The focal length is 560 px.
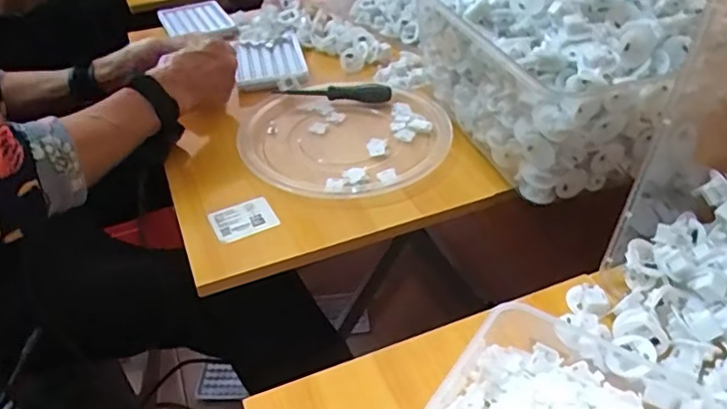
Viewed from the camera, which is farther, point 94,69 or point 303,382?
point 94,69

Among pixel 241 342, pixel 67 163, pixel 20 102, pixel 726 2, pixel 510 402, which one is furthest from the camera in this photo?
pixel 20 102

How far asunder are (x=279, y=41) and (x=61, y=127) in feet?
1.41

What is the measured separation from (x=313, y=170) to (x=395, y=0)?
0.40 metres

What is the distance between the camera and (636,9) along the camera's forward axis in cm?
54.9

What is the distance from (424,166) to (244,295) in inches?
9.31

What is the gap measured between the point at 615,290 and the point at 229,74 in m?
0.45

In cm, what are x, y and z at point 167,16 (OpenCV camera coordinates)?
(-30.2, -29.0, 86.9)

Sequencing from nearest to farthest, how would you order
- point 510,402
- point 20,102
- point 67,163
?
point 510,402
point 67,163
point 20,102

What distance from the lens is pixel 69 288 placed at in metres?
0.57

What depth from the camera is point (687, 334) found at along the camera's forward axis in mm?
402

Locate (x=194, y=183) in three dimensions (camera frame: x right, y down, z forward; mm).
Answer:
(-189, -24, 631)

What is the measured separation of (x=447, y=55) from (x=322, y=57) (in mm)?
255

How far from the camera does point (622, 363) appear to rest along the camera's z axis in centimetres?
39.6

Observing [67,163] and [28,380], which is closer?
[67,163]

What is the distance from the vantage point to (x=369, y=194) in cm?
56.5

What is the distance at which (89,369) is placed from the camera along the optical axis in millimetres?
589

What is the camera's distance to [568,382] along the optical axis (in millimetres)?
376

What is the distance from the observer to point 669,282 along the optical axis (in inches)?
17.17

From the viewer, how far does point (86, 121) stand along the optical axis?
0.50 m

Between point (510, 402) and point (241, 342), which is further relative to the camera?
point (241, 342)

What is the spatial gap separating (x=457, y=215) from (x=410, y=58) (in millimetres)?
306

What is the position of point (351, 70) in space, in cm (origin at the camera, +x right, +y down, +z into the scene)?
(-1.7, -18.8, 79.0)
